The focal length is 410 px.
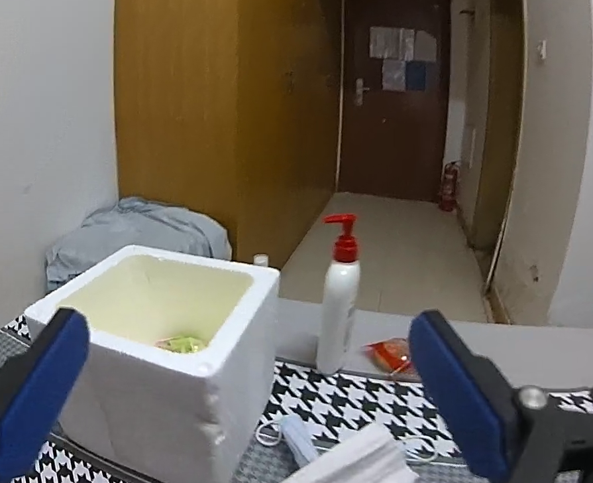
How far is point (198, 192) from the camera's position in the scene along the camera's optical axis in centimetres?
160.7

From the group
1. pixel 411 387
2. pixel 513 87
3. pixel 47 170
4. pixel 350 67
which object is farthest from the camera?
pixel 350 67

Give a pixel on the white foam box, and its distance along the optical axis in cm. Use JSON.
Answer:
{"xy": [167, 357], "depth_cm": 26.1}

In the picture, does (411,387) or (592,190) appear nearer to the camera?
(411,387)

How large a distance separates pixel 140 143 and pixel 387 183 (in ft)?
9.189

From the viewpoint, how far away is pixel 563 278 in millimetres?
1237

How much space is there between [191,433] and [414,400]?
0.924 feet

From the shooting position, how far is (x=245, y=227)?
1722 millimetres

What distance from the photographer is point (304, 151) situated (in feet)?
8.411

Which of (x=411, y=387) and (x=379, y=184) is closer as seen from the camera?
(x=411, y=387)

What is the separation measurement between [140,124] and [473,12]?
2.877 meters

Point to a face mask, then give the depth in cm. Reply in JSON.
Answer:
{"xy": [300, 436], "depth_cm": 34.9}

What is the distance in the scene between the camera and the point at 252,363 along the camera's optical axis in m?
0.336

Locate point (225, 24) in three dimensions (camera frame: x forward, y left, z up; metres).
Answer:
(1.326, 0.248, 0.793)

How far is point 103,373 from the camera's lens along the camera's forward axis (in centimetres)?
27.0

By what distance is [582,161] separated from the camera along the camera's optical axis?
3.634 ft

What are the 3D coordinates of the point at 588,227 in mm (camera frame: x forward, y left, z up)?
(1151, -1025, 14)

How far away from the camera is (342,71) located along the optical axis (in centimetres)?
364.2

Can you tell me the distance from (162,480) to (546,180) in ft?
5.576
